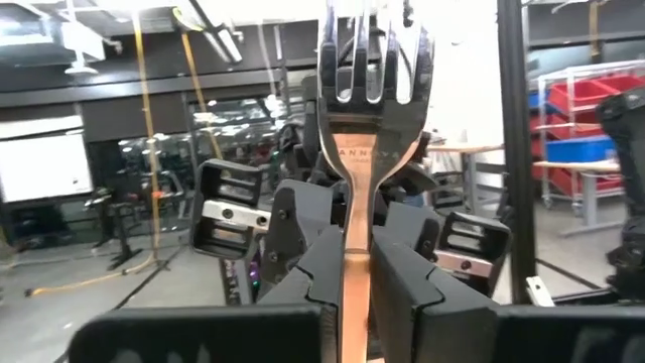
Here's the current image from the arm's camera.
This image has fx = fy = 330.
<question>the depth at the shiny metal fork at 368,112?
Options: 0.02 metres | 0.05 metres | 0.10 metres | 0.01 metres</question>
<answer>0.10 metres</answer>
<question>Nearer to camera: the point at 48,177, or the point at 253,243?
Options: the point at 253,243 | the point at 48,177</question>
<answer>the point at 253,243</answer>
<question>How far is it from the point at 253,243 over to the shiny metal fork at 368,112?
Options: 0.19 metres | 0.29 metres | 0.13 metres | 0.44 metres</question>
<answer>0.13 metres</answer>
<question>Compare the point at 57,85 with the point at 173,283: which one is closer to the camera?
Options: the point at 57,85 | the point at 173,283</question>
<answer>the point at 173,283</answer>
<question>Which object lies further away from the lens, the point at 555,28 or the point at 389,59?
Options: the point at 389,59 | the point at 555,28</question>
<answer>the point at 555,28</answer>
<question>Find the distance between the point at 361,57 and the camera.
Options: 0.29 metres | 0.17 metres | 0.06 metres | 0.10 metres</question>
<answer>0.10 metres</answer>
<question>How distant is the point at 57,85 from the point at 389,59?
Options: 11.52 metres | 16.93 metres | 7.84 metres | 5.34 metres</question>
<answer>5.34 metres</answer>
